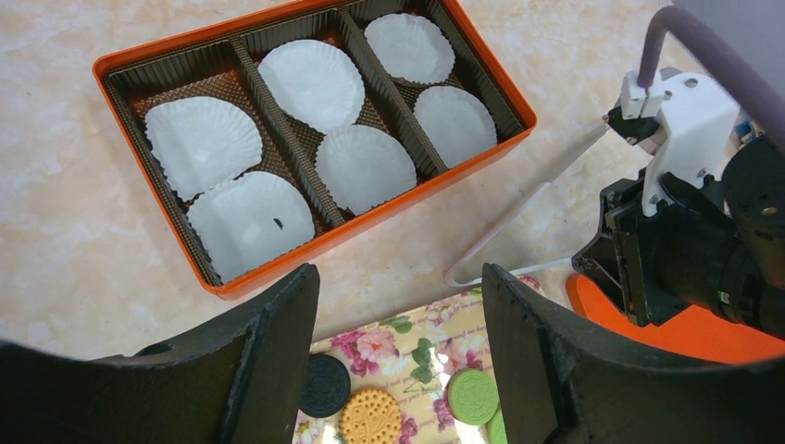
Answer right or left: which side of the gripper is the black cookie at (328, 384) on in the image?
=> left
Of the two objects the orange box at (200, 62) and the floral tray at (402, 353), which is at the smaller distance from the gripper's fingertips?
=> the floral tray
To avoid the orange cookie at (368, 425), does the gripper go right or left?
=> right
